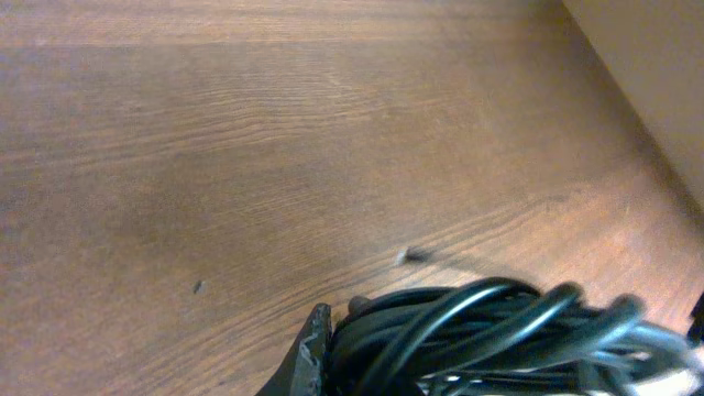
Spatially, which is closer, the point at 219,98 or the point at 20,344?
the point at 20,344

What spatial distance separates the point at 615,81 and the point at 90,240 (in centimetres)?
94.3

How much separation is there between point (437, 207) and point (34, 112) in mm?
341

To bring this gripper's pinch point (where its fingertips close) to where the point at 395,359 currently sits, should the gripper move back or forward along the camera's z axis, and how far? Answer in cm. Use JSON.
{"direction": "back", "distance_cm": 2.9}

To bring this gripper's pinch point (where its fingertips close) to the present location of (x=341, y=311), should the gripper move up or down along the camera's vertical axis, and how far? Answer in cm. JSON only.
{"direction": "down", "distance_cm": 5.7}

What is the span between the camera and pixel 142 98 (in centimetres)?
27.7

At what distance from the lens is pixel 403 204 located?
35.7 cm

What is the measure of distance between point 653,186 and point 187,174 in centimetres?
77.6

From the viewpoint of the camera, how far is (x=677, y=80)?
0.677m

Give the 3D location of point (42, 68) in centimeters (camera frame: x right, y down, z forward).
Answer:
(-22.1, -9.3, 25.2)

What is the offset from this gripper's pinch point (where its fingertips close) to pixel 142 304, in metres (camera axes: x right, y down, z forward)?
(-0.134, 0.034, 0.131)

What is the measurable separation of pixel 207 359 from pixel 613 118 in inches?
31.09

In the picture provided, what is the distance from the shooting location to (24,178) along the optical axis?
22.3cm

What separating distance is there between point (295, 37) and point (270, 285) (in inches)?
10.17

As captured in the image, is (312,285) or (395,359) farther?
(312,285)

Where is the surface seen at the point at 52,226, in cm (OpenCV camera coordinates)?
(-18.8, 1.7, 22.0)

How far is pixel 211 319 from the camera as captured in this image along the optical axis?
0.241m

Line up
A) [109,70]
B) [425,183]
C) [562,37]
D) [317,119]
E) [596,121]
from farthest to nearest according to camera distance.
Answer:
1. [562,37]
2. [596,121]
3. [425,183]
4. [317,119]
5. [109,70]

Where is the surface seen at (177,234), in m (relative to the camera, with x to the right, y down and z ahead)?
(-0.124, 0.025, 0.252)

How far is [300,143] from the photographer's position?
0.329m

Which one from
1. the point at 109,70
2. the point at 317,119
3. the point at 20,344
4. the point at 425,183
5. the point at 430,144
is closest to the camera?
the point at 20,344

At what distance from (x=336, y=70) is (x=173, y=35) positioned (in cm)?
15.8

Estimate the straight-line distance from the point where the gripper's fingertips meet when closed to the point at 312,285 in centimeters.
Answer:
19.3

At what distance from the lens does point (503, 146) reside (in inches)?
18.66

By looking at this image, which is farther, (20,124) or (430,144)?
(430,144)

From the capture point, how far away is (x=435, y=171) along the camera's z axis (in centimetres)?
39.6

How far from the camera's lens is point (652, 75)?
703 mm
